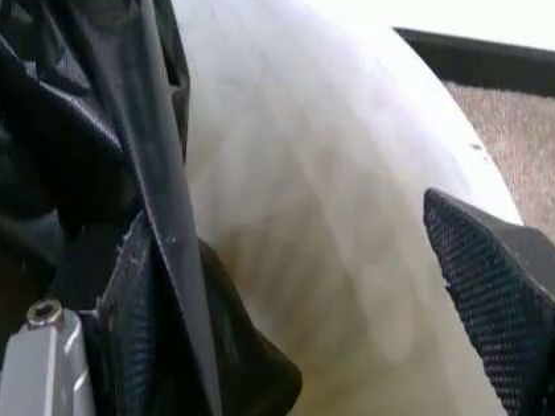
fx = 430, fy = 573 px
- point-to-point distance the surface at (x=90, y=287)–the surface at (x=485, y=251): 4 inches.
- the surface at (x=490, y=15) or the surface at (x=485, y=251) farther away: The surface at (x=490, y=15).
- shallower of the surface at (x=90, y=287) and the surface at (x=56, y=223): The surface at (x=90, y=287).
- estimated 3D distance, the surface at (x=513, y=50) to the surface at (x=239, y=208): 15 inches.
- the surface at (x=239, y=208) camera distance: 11 inches.
